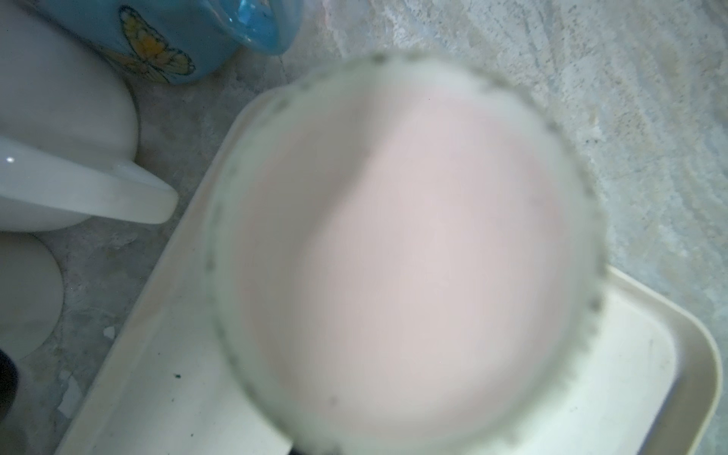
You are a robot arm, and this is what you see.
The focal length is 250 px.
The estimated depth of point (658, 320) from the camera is 13.4 cm.
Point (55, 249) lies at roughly 13.8 cm from the camera.
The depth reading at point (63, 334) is 13.7 cm.
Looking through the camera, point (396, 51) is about 13.9 cm away.
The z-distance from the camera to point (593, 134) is 14.0 cm.
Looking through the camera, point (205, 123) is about 13.8 cm away.
